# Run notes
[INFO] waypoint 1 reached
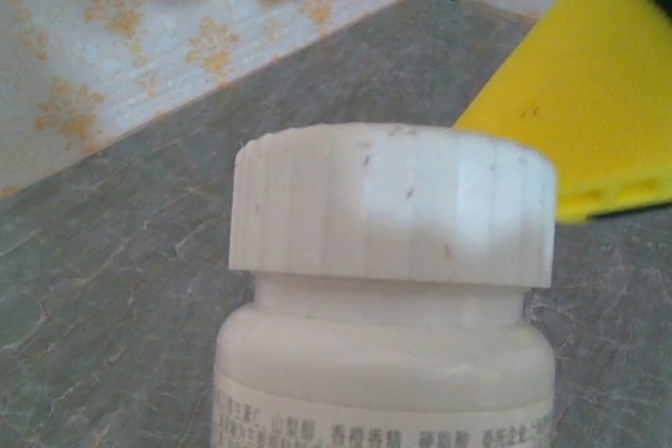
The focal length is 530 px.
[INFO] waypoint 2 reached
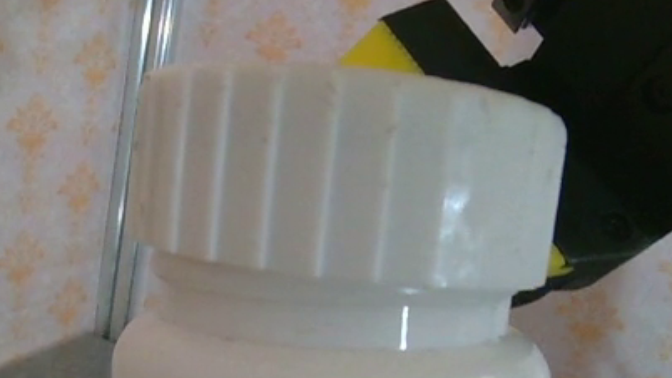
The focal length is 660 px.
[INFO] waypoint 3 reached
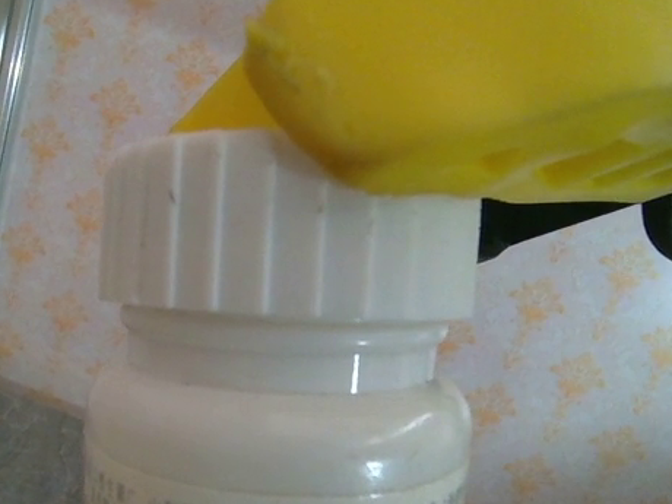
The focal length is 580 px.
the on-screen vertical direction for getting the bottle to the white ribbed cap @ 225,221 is up
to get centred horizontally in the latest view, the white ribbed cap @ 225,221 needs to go right.
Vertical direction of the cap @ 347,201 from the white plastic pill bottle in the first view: up
